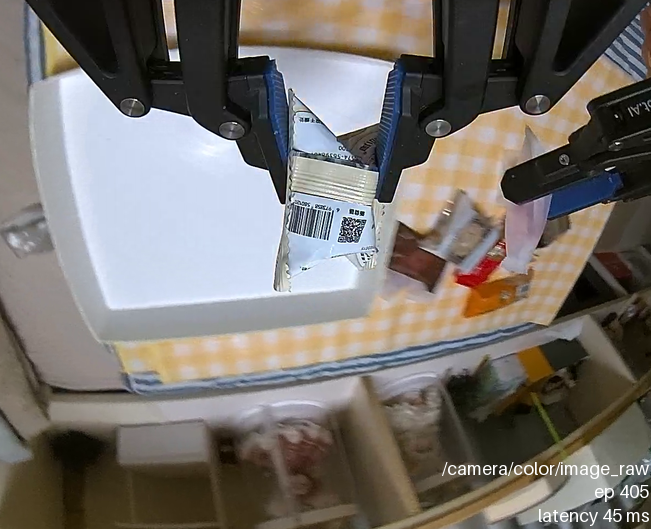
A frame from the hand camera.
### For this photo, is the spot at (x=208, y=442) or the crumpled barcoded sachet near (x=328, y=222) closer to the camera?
The crumpled barcoded sachet near (x=328, y=222).

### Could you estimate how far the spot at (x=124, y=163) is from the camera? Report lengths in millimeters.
246 mm.

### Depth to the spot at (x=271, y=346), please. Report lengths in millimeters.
414 mm.

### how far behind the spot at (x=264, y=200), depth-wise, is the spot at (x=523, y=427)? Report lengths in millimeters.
403 mm.

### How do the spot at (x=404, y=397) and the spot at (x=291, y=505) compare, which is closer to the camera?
The spot at (x=291, y=505).

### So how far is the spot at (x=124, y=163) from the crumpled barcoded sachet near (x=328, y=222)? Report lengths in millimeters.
235 mm.

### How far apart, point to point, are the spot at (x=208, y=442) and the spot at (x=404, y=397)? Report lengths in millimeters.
359 mm.

